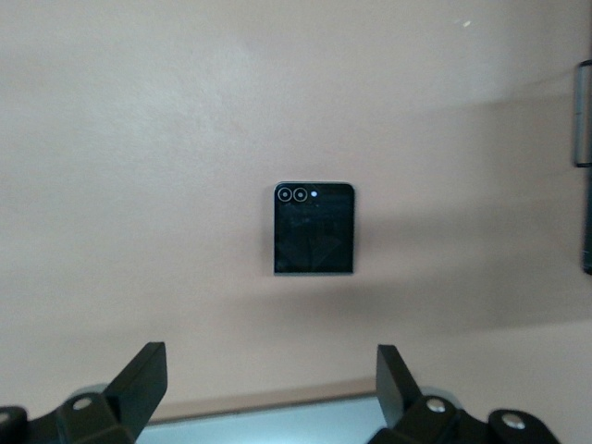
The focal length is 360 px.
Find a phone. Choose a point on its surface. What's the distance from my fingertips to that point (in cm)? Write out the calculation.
Where the fingertips would meet: at (274, 353), depth ≈ 16.4 cm
Phone: at (313, 217), depth ≈ 31.6 cm
Forward = object depth − fingertip depth = 31.6 − 16.4 = 15.2 cm
Right of the fingertips ≈ 2.4 cm
Down from the fingertips ≈ -6.5 cm
Total distance = √(forward² + right² + down²) = √(15.2² + 2.4² + (-6.5)²) = 16.7 cm
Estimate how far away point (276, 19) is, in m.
0.299
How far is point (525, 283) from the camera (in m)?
0.339
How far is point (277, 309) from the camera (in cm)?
33.5
